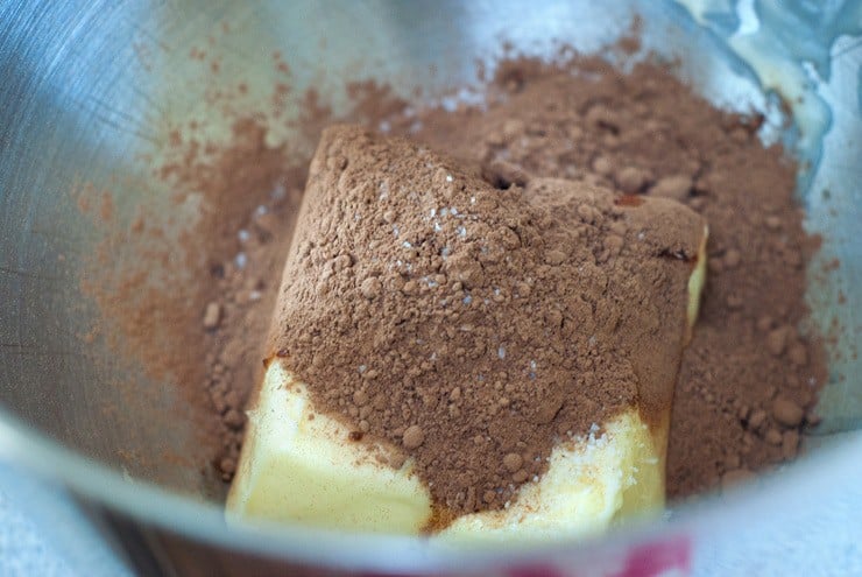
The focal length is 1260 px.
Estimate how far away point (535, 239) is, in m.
0.226
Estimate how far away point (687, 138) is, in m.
0.273
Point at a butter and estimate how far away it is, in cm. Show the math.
Location: (398, 499)
Opposite edges: (238, 475), (661, 471)
Size in pixels = √((661 − 238)² + (475 − 471)²) = 423 px
Real size ≈ 7.5 cm
Depth = focal length × real size ÷ size in pixels = 1260 × 7.5 ÷ 423 = 22.3 cm
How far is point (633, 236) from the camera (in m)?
0.235
